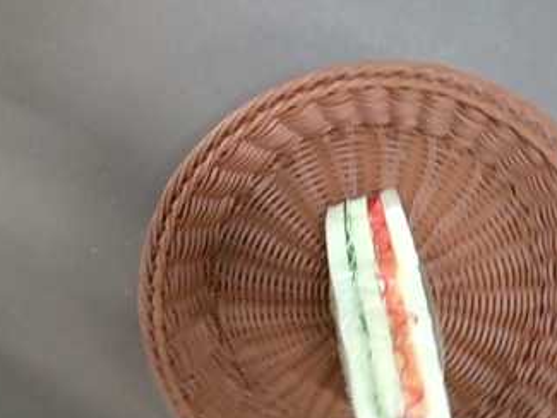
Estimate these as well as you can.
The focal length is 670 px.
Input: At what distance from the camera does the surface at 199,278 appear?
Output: The depth is 43.8 centimeters.
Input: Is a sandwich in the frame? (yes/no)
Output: Yes.
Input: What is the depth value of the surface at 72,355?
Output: Roughly 47.6 centimeters.
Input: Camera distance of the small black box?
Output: I don't see the small black box anywhere in the frame.
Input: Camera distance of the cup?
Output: I can't find the cup in this picture.
